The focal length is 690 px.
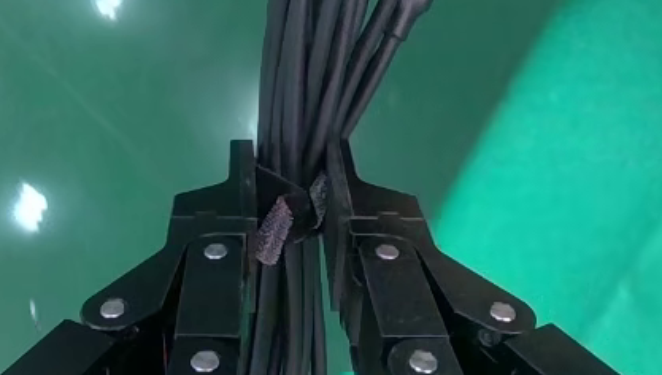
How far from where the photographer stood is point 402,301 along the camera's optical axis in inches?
4.37

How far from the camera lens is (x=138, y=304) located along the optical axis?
0.108m

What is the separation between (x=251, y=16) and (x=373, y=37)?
434 mm

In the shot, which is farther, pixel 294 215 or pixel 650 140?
pixel 650 140

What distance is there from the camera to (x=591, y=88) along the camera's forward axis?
0.424 metres

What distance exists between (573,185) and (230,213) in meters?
0.341

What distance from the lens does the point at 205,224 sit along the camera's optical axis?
0.132 meters

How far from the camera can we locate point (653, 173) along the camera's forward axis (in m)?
0.410

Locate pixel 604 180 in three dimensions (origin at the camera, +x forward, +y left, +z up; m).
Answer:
(0.425, -0.158, 0.005)

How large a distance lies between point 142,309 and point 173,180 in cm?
54.2

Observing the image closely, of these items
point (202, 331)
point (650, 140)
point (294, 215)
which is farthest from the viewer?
point (650, 140)

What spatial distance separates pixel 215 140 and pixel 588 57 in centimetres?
31.2

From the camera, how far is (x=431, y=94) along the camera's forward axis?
480mm

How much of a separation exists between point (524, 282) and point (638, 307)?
65 millimetres

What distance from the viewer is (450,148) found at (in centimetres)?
47.5

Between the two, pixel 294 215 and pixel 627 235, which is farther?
pixel 627 235

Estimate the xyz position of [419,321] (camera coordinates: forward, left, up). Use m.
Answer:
(0.106, -0.013, -0.020)

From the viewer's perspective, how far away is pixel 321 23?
15.0 cm

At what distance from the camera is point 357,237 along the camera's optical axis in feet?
0.422

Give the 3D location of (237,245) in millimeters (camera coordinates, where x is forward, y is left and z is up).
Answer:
(124, 17, -10)

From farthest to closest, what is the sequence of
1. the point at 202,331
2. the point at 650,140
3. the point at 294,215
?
the point at 650,140
the point at 294,215
the point at 202,331

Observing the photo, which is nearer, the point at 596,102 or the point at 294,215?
the point at 294,215

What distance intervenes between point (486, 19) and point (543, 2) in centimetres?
3.6
